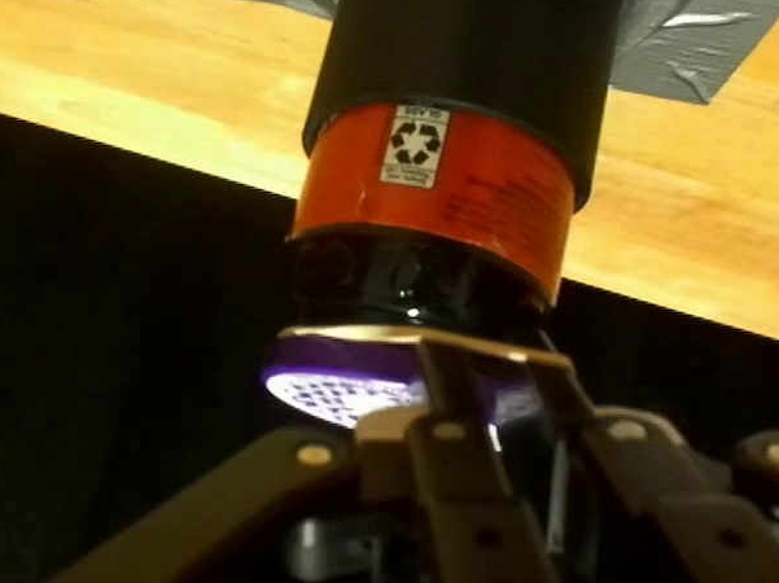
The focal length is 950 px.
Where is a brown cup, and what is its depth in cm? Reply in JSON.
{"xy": [429, 206], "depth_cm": 21.9}
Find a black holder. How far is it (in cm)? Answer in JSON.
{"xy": [473, 7], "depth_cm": 23.1}
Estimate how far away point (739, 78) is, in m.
0.301
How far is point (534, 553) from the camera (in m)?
0.095
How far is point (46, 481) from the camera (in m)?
0.646
